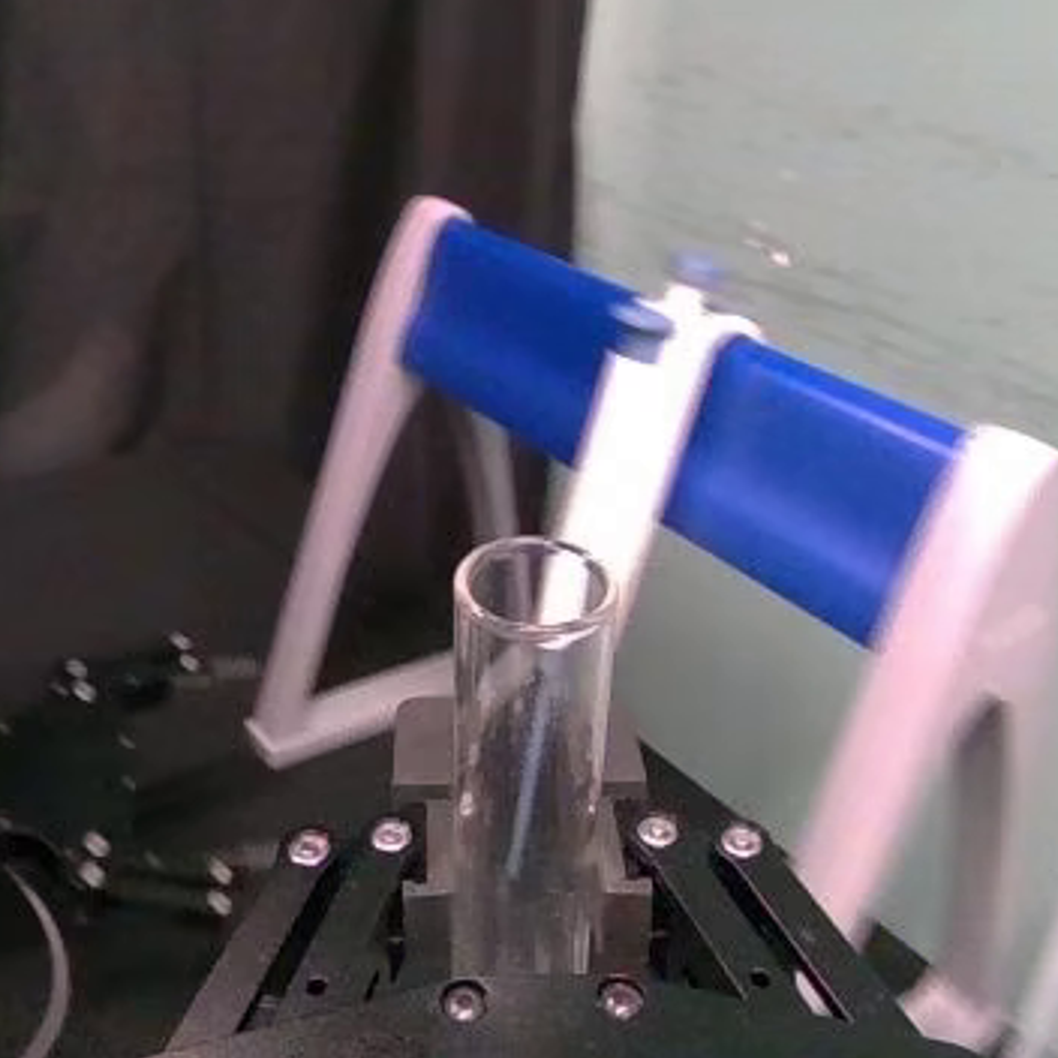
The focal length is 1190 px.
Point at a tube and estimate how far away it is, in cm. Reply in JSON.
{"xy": [533, 680], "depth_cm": 13.1}
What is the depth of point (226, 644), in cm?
66.3
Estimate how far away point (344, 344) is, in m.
0.903
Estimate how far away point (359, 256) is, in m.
0.885
